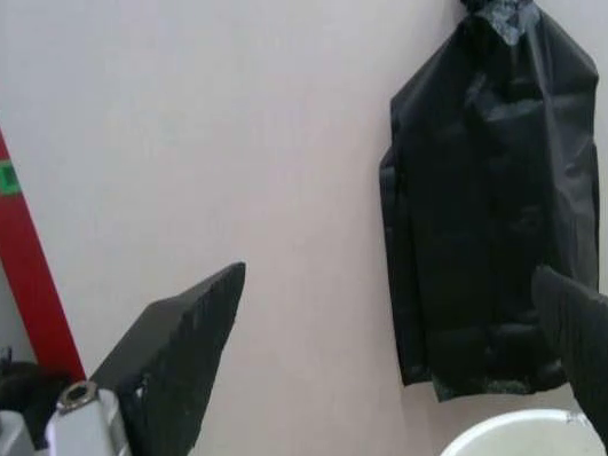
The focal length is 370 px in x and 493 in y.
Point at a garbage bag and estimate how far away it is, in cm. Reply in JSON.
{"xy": [490, 166], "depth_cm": 45.7}
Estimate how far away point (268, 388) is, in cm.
56.4
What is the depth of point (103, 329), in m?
0.511
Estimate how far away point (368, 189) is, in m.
0.507
